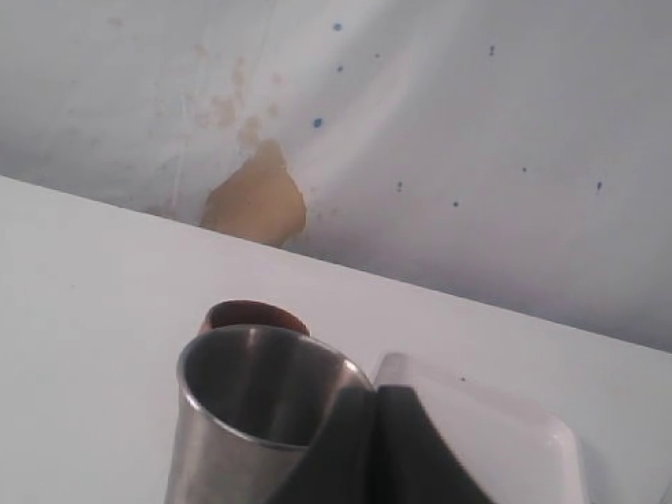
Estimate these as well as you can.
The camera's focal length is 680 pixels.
Operator: Tell me which of the spot at (492, 30) and the tray sits nearer to the lens.
Robot: The tray.
Operator: In the actual world, the spot at (340, 230) is how far from the spot at (154, 343), in m?
Robot: Approximately 0.339 metres.
Operator: Point to a tumbler.
Robot: (236, 455)
